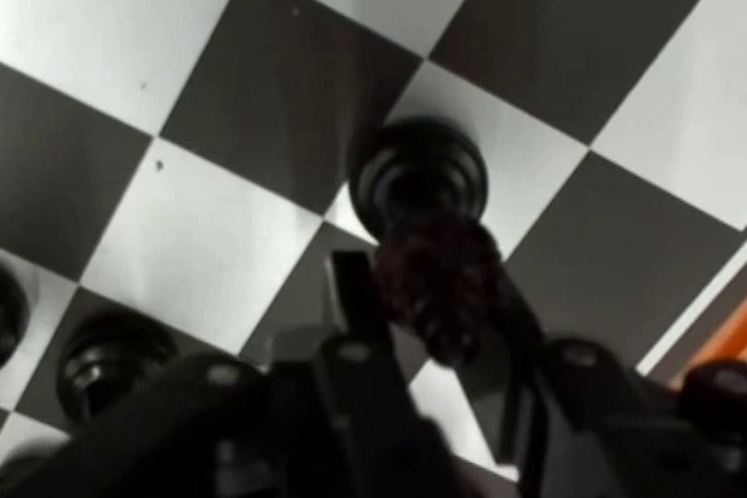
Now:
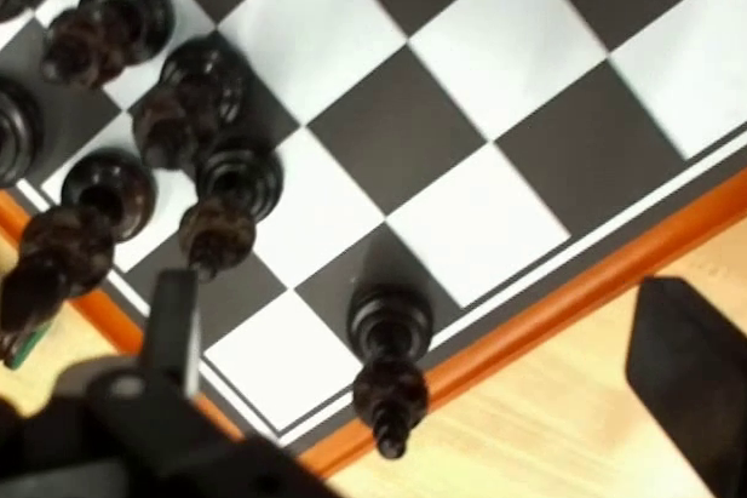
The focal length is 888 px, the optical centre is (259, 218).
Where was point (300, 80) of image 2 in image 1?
[213, 306]
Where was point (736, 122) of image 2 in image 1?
out of view
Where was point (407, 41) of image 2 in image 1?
[323, 218]
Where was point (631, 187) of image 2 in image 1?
[679, 286]
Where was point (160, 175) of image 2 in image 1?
hidden
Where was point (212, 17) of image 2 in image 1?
[69, 275]
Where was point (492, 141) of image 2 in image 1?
hidden
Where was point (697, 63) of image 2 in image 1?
[712, 115]
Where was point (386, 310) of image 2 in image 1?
out of view
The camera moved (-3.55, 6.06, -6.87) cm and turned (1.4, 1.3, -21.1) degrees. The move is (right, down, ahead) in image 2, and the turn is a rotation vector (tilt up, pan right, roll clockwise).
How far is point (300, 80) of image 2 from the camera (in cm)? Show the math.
In image 1: (213, 306)
Lens distortion: small
With the camera's turn undone = (213, 306) rotated by (-1.4, -1.3, 21.1) degrees = (160, 301)
Shift in y = 301 − 80 = 221 px
Pixels from centre = 301 − 218 = 83 px
Depth = (focal length × move down − pixels from centre × move ahead) / shift = (888 × 6.06 − 83 × (-6.87)) / 221 = (5381.28 − (-570.21)) / 221 = 5951.49 / 221 = 26.9 cm
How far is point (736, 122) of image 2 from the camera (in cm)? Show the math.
In image 1: out of view, so can't triangulate
Estimated depth ≈ 25.5 cm
